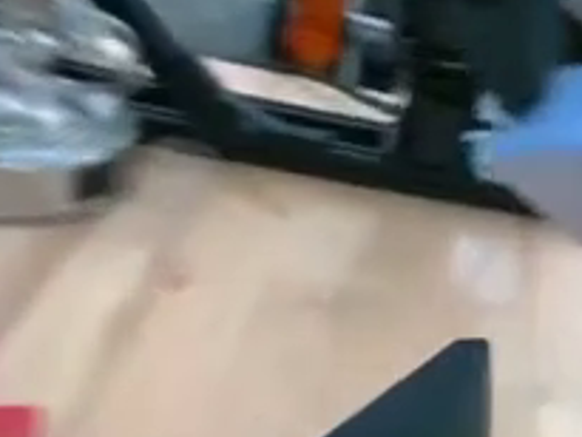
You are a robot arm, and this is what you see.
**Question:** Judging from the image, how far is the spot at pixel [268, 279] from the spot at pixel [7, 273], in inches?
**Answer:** 4.6 in

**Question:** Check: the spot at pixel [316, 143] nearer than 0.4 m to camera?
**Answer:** No

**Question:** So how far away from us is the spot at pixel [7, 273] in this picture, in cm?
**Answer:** 46.6 cm

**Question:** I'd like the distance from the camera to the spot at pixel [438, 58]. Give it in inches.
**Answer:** 22.8 in

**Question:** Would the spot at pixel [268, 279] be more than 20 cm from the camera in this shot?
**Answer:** Yes

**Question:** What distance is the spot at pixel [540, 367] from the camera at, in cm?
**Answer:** 43.6 cm

